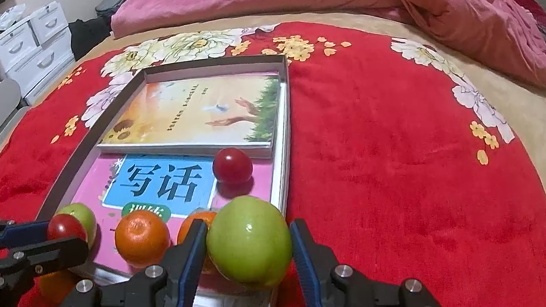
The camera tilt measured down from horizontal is 49°.
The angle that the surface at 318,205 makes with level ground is 0°.
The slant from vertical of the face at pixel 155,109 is 86°.
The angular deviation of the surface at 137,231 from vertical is 82°.
